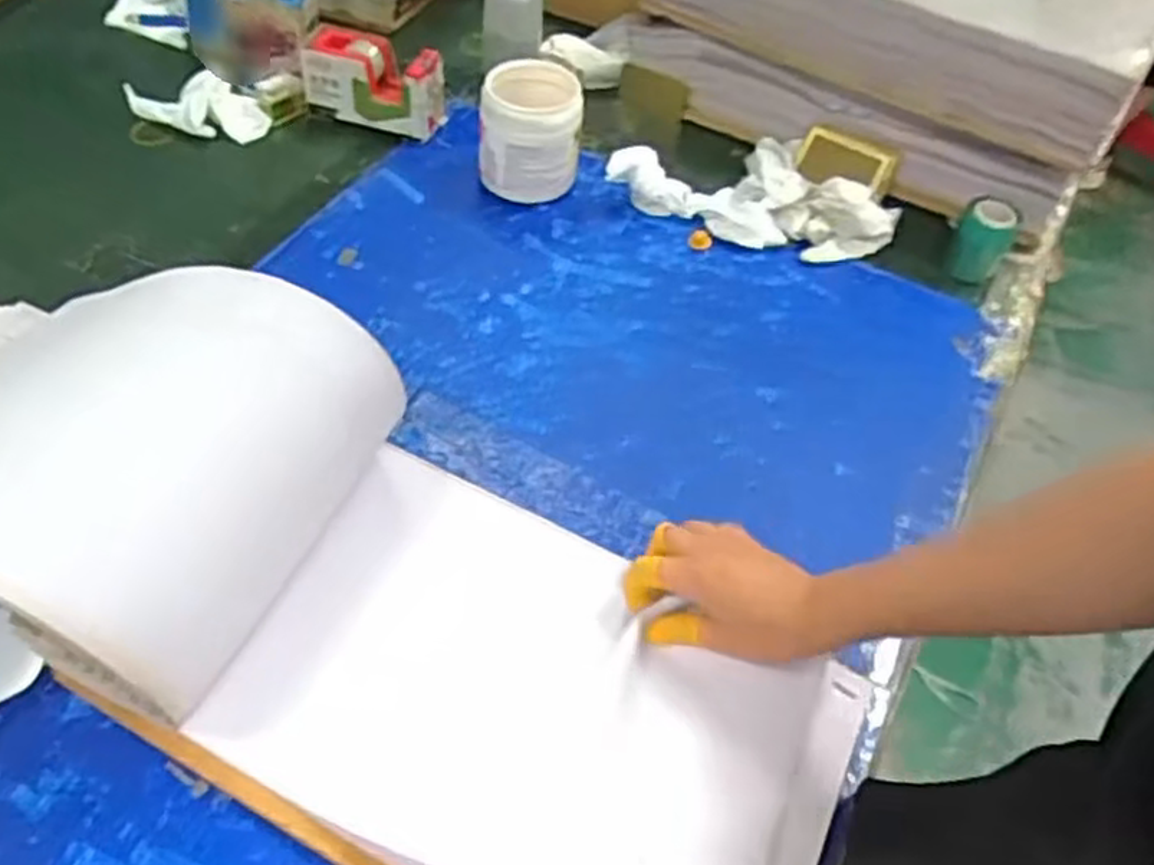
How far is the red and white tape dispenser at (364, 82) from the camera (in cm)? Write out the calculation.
Edge pixels: (299, 63), (446, 101)
True size ≈ 15.5 cm
Size in pixels = √((446 - 299)² + (101 - 63)²) = 152 px
Focal length ≈ 940 px
Distance from the camera = focal length × true size / size in pixels = 940 × 15.5 / 152 = 95.9 cm
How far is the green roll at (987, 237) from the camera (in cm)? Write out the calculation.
Edge pixels: (999, 200), (963, 286)
True size ≈ 8.8 cm
Size in pixels = √((999 - 963)² + (286 - 200)²) = 93 px
Distance from the camera = focal length × true size / size in pixels = 940 × 8.8 / 93 = 88.9 cm
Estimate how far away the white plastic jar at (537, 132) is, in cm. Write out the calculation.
Edge pixels: (531, 58), (531, 206)
True size ≈ 14.3 cm
Size in pixels = 206 - 58 = 148 px
Distance from the camera = focal length × true size / size in pixels = 940 × 14.3 / 148 = 90.8 cm
